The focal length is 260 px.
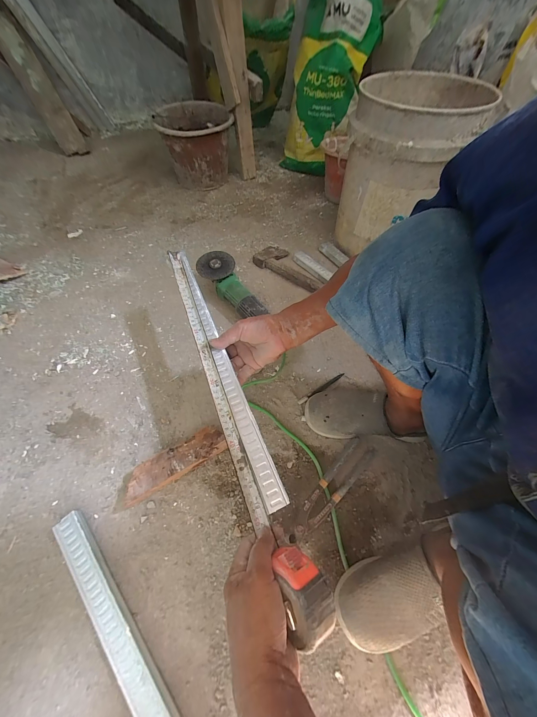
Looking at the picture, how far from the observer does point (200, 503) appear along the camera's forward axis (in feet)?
1.465

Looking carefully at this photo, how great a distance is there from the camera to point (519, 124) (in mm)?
191

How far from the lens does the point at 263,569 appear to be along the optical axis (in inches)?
10.32

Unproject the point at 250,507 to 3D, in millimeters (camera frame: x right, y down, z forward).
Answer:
(-23, 190, 329)

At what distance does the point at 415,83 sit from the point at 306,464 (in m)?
0.941

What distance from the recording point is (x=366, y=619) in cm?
35.3

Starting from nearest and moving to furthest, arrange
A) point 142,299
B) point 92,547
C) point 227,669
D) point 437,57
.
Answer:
point 227,669 < point 92,547 < point 142,299 < point 437,57

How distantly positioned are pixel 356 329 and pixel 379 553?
392mm

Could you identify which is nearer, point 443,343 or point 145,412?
point 443,343

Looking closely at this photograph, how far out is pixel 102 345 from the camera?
61.1 cm

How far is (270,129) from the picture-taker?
131.0cm

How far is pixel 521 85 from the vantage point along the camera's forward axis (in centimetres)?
53.6

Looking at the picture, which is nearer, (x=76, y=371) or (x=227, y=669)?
(x=227, y=669)

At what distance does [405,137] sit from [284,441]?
66.8cm

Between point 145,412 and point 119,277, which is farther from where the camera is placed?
point 119,277

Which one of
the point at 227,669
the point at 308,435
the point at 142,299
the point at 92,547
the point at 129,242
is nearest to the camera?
the point at 227,669

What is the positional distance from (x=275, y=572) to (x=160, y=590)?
24.0 cm

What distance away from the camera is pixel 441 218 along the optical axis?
226 mm

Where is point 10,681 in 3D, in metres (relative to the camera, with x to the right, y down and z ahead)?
(-0.329, 0.412, 0.329)

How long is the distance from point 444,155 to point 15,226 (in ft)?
3.916

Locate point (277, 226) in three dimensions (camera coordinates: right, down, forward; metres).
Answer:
(0.033, -0.467, 0.912)

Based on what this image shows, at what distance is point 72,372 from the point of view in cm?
56.3

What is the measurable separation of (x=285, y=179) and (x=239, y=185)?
0.195 metres
